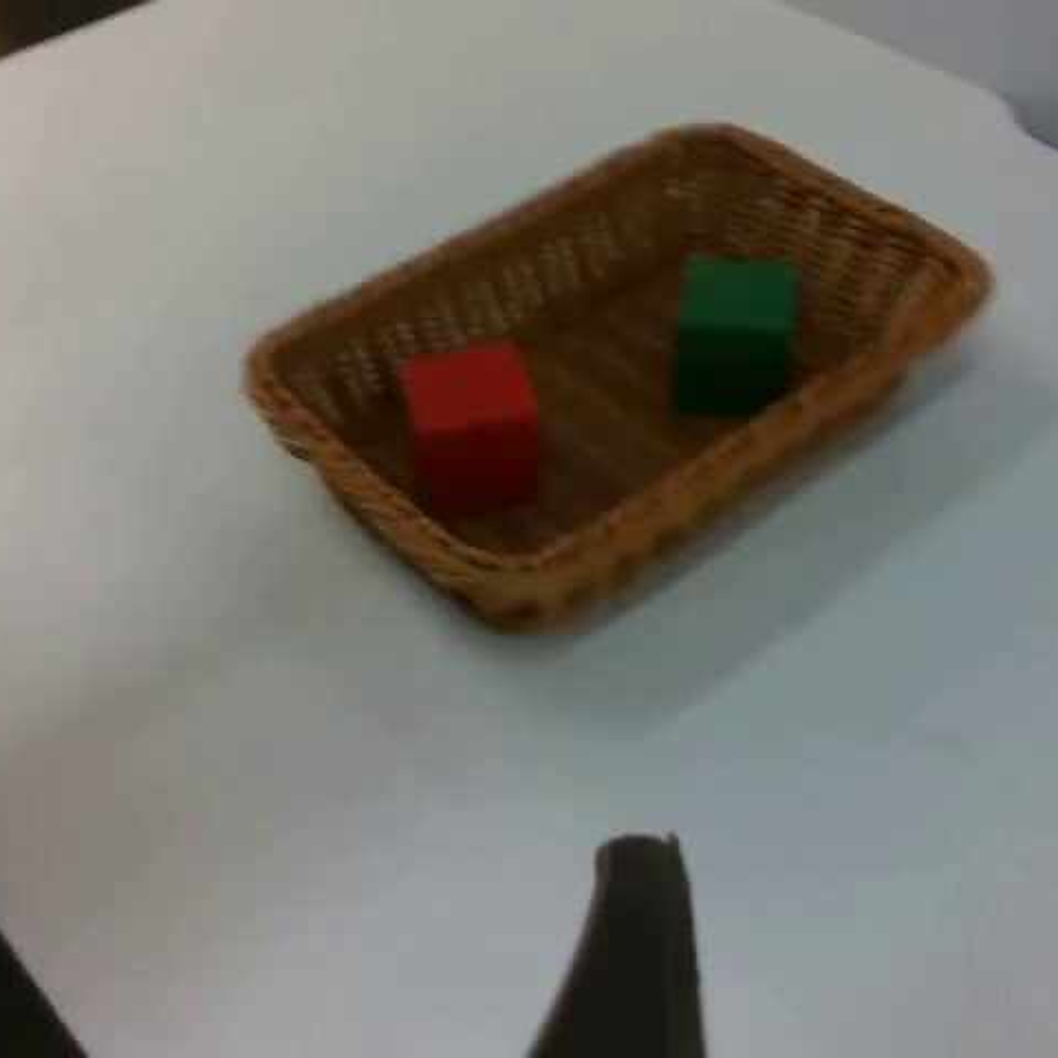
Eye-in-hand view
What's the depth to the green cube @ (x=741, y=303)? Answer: 578 millimetres
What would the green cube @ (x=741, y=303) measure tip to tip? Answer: 67 millimetres
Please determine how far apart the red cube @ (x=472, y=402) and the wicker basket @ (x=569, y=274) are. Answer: 141 millimetres
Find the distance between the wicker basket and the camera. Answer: 652 millimetres
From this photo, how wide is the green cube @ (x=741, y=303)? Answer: 48 millimetres
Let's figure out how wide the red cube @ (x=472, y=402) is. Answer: 49 millimetres
